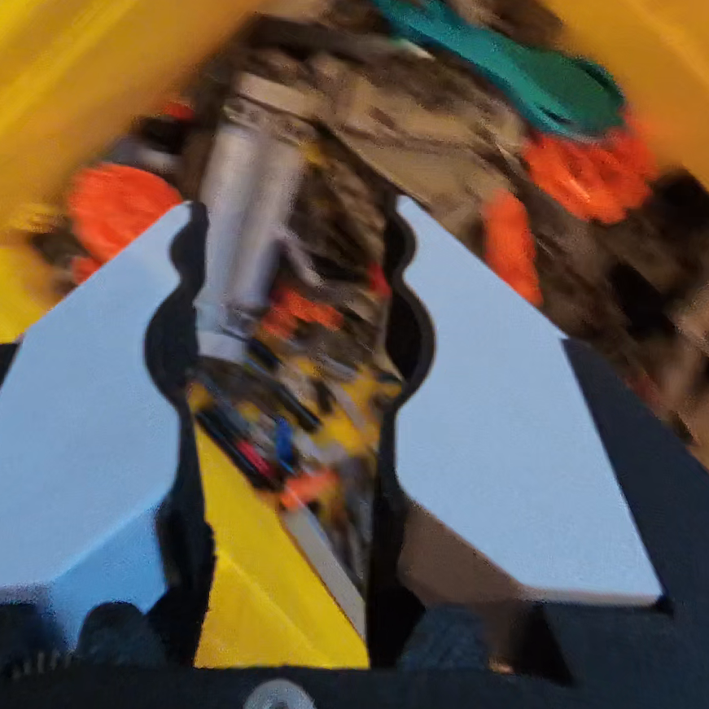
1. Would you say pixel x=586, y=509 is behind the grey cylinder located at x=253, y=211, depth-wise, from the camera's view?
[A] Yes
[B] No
B
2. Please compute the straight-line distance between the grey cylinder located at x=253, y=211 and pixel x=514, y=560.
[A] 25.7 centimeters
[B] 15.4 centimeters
B
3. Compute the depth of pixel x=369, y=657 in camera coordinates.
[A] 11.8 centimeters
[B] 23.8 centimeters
B
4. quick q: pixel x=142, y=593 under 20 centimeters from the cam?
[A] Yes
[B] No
A
